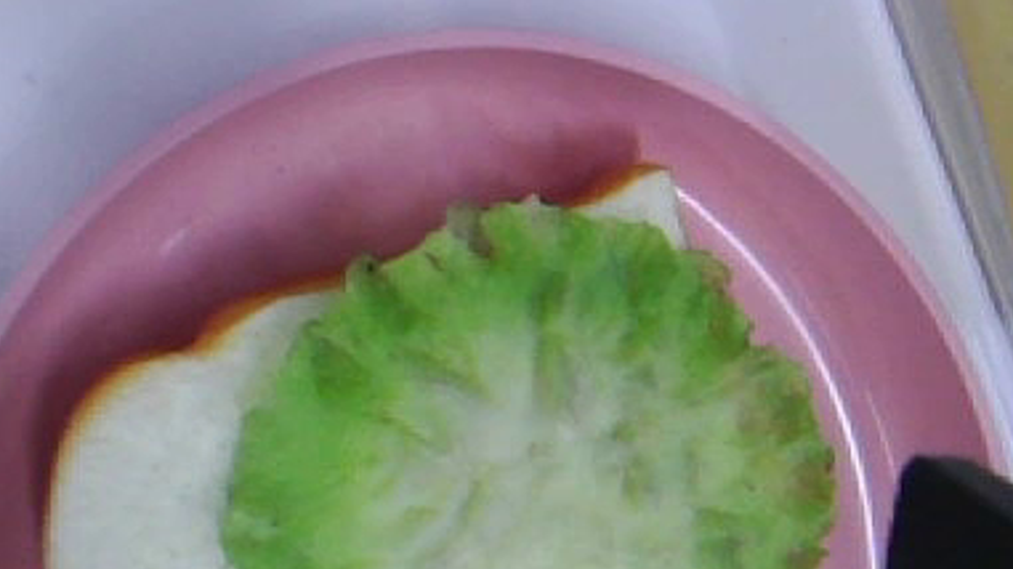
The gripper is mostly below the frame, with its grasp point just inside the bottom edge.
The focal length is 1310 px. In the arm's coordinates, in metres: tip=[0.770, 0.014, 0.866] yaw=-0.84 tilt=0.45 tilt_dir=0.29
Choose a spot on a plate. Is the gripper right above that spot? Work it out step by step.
Plate: pixel (336, 158)
Spot straight below the gripper: (215, 421)
Gap right in the picture ≈ 0.024 m
Gap up in the picture ≈ 0.047 m
Picture right, in the arm's axes = (cos(yaw), sin(yaw)) = (cos(-0.84), sin(-0.84)) = (0.667, -0.745)
Picture up, in the arm's axes = (-sin(yaw), cos(yaw)) = (0.745, 0.667)
Move = gap right × picture right + gap up × picture up = 0.024 × (0.667, -0.745) + 0.047 × (0.745, 0.667) = (0.051, 0.013) m
New position = tip + move = (0.770, 0.014) + (0.051, 0.013) = (0.821, 0.027) m
Distance to move = √(0.051² + 0.013²) = 0.053 m
Lined up (within 0.02 m)? 0.053 ≥ 0.02, so no
